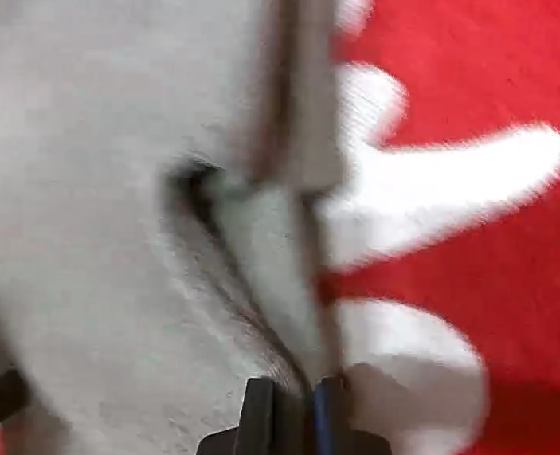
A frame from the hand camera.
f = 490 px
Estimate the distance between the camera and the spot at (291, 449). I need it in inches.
4.9 inches
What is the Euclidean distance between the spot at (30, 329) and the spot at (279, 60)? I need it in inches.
6.0 inches
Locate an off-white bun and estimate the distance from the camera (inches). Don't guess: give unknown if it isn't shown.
unknown
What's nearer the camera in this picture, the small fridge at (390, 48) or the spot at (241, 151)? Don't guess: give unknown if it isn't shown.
unknown
